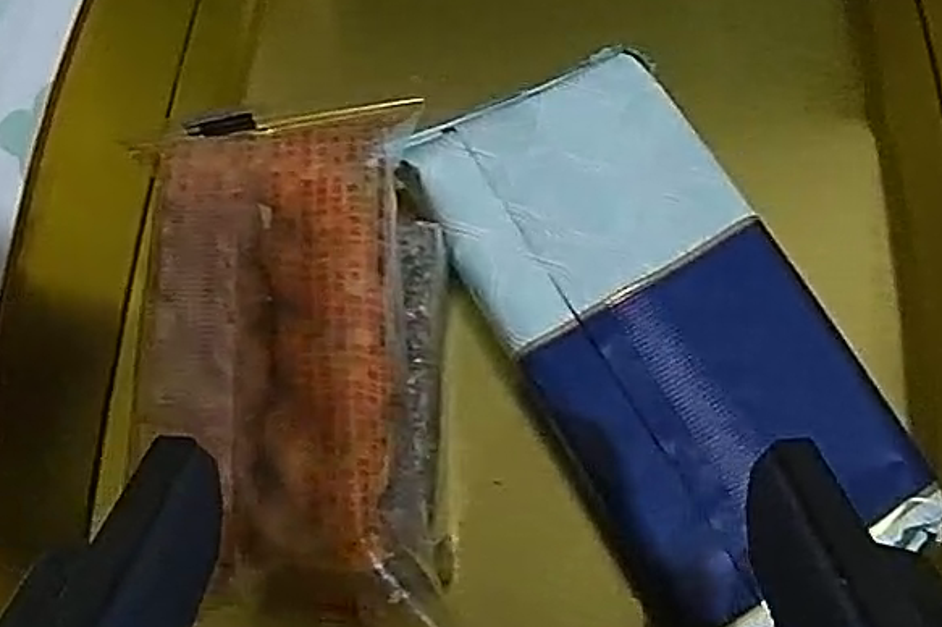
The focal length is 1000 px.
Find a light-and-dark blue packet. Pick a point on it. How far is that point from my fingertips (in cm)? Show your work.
Where the fingertips would meet: pixel (482, 460), depth: about 13.1 cm
Light-and-dark blue packet: pixel (663, 328), depth: about 17.3 cm
Ahead = object depth - fingertip depth = 17.3 - 13.1 = 4.2 cm
Right of the fingertips: about 3.2 cm
Down from the fingertips: about -1.2 cm
Distance = sqrt(ahead^2 + right^2 + down^2) = sqrt(4.2^2 + 3.2^2 + (-1.2)^2) = 5.4 cm
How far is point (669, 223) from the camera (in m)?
0.183
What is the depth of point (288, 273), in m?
0.151
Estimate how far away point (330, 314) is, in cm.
14.8
